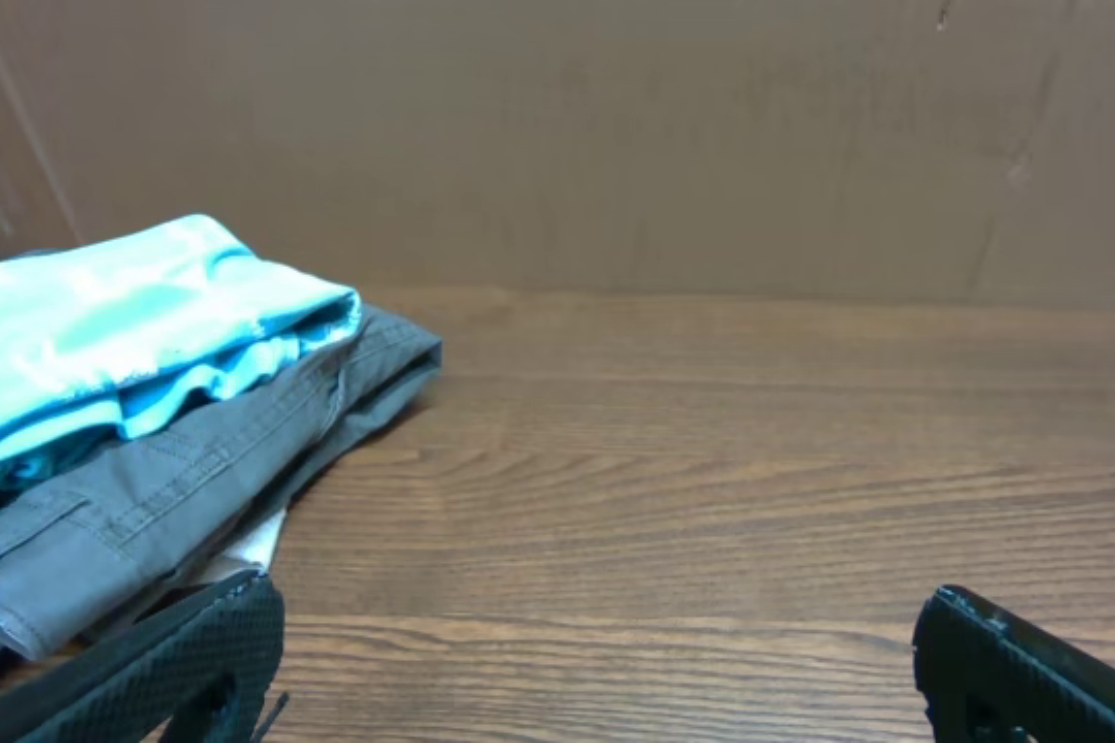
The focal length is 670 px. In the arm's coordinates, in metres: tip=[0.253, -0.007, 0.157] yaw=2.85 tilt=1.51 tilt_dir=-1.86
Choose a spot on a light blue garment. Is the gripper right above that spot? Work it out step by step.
Light blue garment: at (114, 327)
Spot straight below the gripper: below the image
Gap right in the image ≈ -0.231 m
Gap up in the image ≈ 0.219 m
Image right, in the arm's axes = (cos(yaw), sin(yaw)) = (cos(2.85), sin(2.85)) = (-0.958, 0.287)
Image up, in the arm's axes = (-sin(yaw), cos(yaw)) = (-0.287, -0.958)
Move = gap right × image right + gap up × image up = -0.231 × (-0.958, 0.287) + 0.219 × (-0.287, -0.958) = (0.158, -0.276) m
Target = tip + move = (0.253, -0.007) + (0.158, -0.276) = (0.411, -0.283) m
Length of the move = √(0.158² + (-0.276)²) = 0.318 m
Lined up (within 0.02 m)? 0.318 ≥ 0.02, so no
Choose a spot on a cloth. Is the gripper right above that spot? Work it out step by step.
Cloth: at (100, 533)
Spot straight below the gripper: below the image
Gap right in the image ≈ -0.183 m
Gap up in the image ≈ 0.118 m
Image right, in the arm's axes = (cos(yaw), sin(yaw)) = (cos(2.85), sin(2.85)) = (-0.958, 0.287)
Image up, in the arm's axes = (-sin(yaw), cos(yaw)) = (-0.287, -0.958)
Move = gap right × image right + gap up × image up = -0.183 × (-0.958, 0.287) + 0.118 × (-0.287, -0.958) = (0.141, -0.166) m
Target = tip + move = (0.253, -0.007) + (0.141, -0.166) = (0.394, -0.173) m
Length of the move = √(0.141² + (-0.166)²) = 0.218 m
Lined up (within 0.02 m)? 0.218 ≥ 0.02, so no
